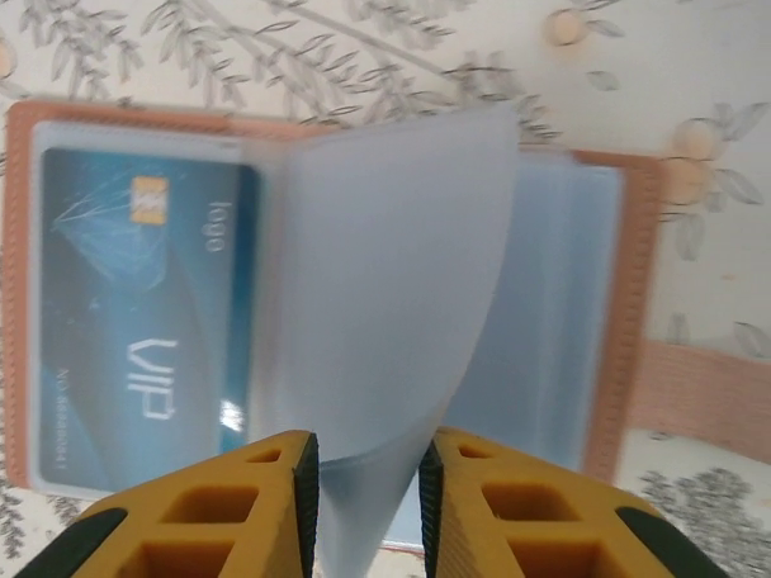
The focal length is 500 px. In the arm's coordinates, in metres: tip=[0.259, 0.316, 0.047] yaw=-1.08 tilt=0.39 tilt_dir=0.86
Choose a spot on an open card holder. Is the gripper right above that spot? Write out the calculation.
Open card holder: pixel (17, 288)
Going straight down, the gripper lands at: (382, 412)
Gap right in the image: about -0.100 m
Gap up in the image: about 0.026 m
Image right, in the arm's axes = (cos(yaw), sin(yaw)) = (cos(-1.08), sin(-1.08)) = (0.471, -0.882)
Image up, in the arm's axes = (-sin(yaw), cos(yaw)) = (0.882, 0.471)
Move = gap right * image right + gap up * image up = -0.100 * (0.471, -0.882) + 0.026 * (0.882, 0.471) = (-0.024, 0.100) m
New position = tip + move = (0.259, 0.316) + (-0.024, 0.100) = (0.235, 0.416) m
Distance to move = sqrt((-0.024)^2 + 0.100^2) = 0.103 m
Lined up (within 0.02 m)? 0.103 >= 0.02, so no
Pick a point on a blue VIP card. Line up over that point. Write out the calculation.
Blue VIP card: pixel (136, 313)
Going straight down, the gripper lands at: (382, 412)
Gap right in the image: about -0.064 m
Gap up in the image: about 0.021 m
Image right, in the arm's axes = (cos(yaw), sin(yaw)) = (cos(-1.08), sin(-1.08)) = (0.471, -0.882)
Image up, in the arm's axes = (-sin(yaw), cos(yaw)) = (0.882, 0.471)
Move = gap right * image right + gap up * image up = -0.064 * (0.471, -0.882) + 0.021 * (0.882, 0.471) = (-0.012, 0.066) m
New position = tip + move = (0.259, 0.316) + (-0.012, 0.066) = (0.247, 0.382) m
Distance to move = sqrt((-0.012)^2 + 0.066^2) = 0.067 m
Lined up before moving (within 0.02 m)? 0.067 >= 0.02, so no
